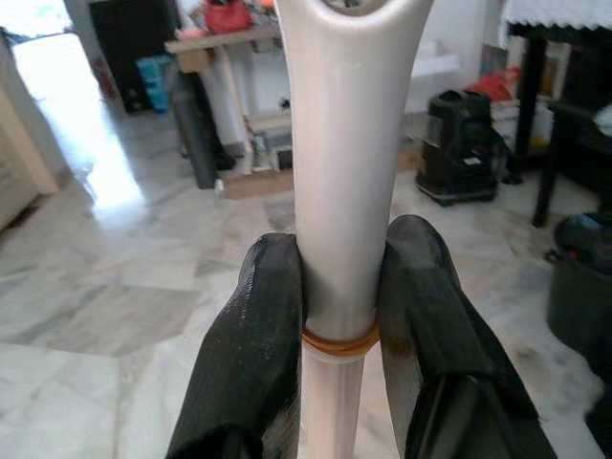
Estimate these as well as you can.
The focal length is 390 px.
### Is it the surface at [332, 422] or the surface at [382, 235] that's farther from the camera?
the surface at [332, 422]

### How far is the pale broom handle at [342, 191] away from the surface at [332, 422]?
93 mm

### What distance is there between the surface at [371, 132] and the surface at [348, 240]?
22 mm

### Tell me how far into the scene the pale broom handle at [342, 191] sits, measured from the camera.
74 mm

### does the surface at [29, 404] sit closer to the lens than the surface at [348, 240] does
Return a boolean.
false

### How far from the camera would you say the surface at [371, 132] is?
69 mm

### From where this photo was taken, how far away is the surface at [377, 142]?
70 mm

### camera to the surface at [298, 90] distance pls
69 mm

